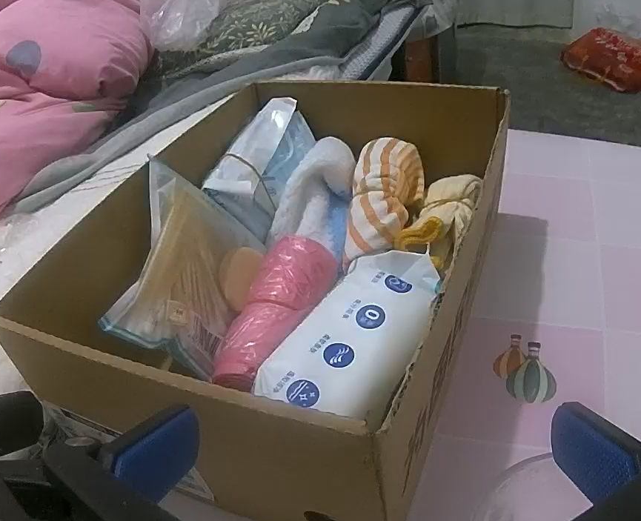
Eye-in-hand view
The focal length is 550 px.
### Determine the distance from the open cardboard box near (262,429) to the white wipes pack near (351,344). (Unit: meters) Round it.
0.07 m

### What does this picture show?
An open cardboard box holding rolled cloths, a pink roll and several plastic-wrapped packages sits on a pale surface, with blue-padded gripper jaws in front of it and bedding behind.

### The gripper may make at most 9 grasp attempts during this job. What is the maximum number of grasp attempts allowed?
At most 9 grasp attempts are allowed.

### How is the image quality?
The picture is a little soft, but the light is even enough to make out the main items.

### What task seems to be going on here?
The gripper seems to be packing items into a box or taking them out, though a single frame doesn't show which.

